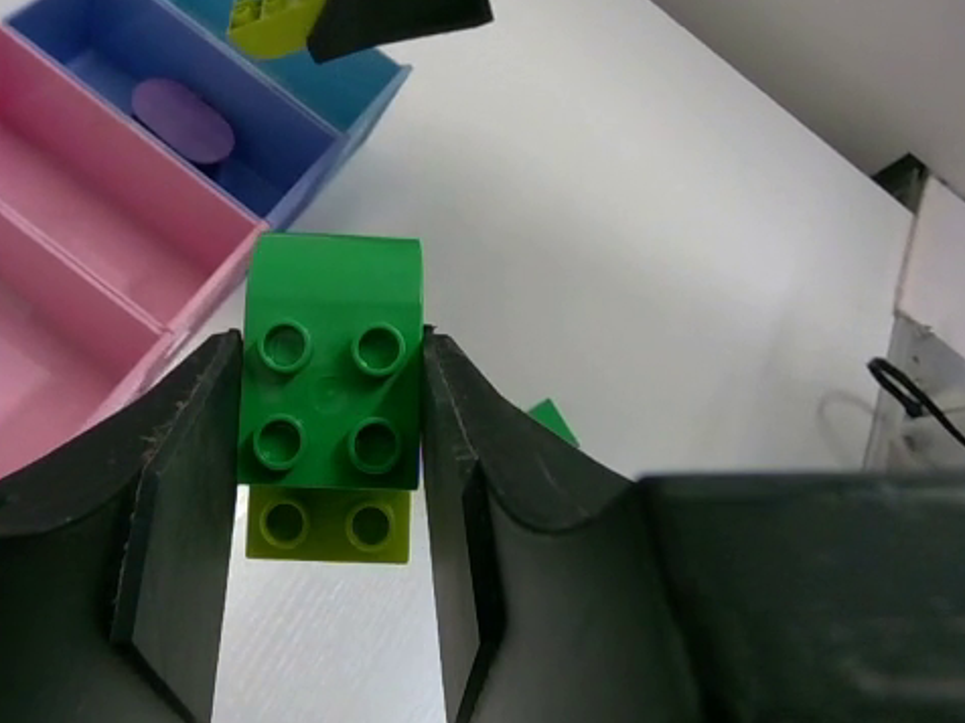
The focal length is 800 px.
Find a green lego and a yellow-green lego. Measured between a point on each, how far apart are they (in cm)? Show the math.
Green lego: at (331, 359), depth ≈ 14.0 cm
Yellow-green lego: at (329, 527), depth ≈ 14.3 cm
Offset in the image plane ≈ 3.1 cm
Depth offset = 14.3 − 14.0 = 0.3 cm
Distance = √(offset in the image plane² + depth offset²) = √(3.1² + 0.3²) = 3.1 cm
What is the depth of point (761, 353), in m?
0.564
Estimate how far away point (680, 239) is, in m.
0.591
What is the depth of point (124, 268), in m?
0.421
